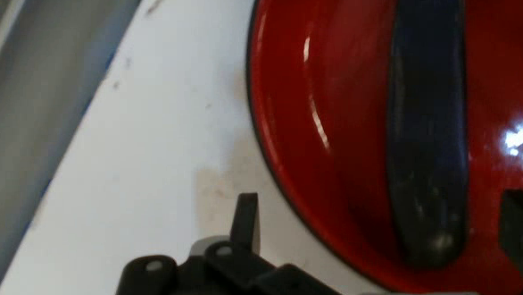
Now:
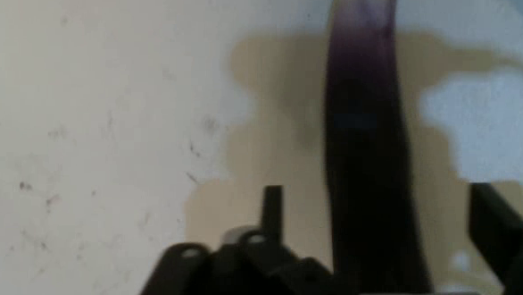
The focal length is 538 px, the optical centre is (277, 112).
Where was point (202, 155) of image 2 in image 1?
out of view
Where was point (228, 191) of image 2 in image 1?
out of view
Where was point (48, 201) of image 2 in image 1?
out of view
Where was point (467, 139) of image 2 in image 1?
out of view
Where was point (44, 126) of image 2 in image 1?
out of view
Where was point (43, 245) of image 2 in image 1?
out of view
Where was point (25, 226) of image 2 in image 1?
out of view
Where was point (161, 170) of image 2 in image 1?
out of view
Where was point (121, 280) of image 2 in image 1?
out of view
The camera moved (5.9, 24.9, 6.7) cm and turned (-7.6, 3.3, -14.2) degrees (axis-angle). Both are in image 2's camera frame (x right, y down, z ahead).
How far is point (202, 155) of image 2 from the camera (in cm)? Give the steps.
In image 1: out of view, so can't triangulate
Depth by eye: about 25.0 cm
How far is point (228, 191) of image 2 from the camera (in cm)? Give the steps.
In image 1: out of view, so can't triangulate
Depth by eye: about 24.9 cm
